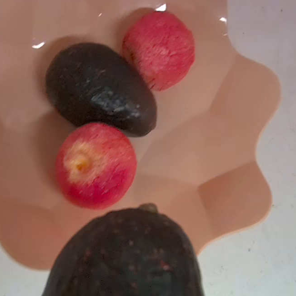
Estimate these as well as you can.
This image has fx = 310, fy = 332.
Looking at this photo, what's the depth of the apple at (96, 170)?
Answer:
Looks like 8 inches.
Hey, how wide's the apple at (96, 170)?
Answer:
Probably around 2 inches.
